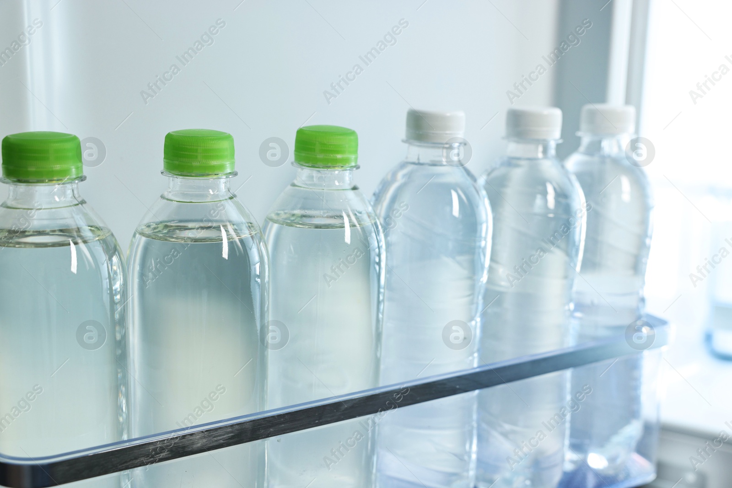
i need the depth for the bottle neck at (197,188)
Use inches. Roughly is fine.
17

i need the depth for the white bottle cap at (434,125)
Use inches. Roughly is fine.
19

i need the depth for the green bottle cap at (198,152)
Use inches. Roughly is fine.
16

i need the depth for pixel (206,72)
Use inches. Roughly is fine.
19

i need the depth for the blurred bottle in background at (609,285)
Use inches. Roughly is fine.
23

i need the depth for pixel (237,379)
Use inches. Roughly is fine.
17

